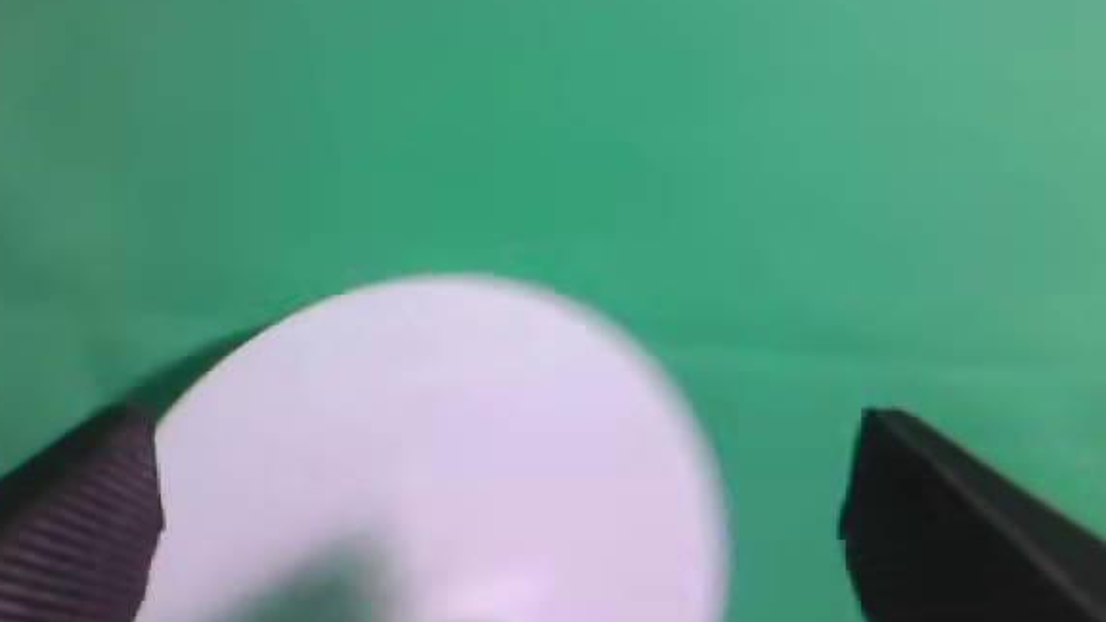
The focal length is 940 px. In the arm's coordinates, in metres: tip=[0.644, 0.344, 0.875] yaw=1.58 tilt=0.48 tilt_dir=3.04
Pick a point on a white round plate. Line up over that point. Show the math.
White round plate: at (465, 425)
Where the gripper would land: (489, 433)
Offset right in the picture ~ -0.004 m
Offset up in the picture ~ 0.001 m
Picture right, in the arm's axes = (cos(yaw), sin(yaw)) = (cos(1.58), sin(1.58)) = (-0.009, 1.000)
Picture up, in the arm's axes = (-sin(yaw), cos(yaw)) = (-1.000, -0.009)
Move = offset right * picture right + offset up * picture up = -0.004 * (-0.009, 1.000) + 0.001 * (-1.000, -0.009) = (-0.001, -0.004) m
New position = tip + move = (0.644, 0.344) + (-0.001, -0.004) = (0.643, 0.340) m
Length of the move = sqrt((-0.001)**2 + (-0.004)**2) = 0.004 m
Already lined up (within 0.02 m)? 0.004 < 0.02, so yes
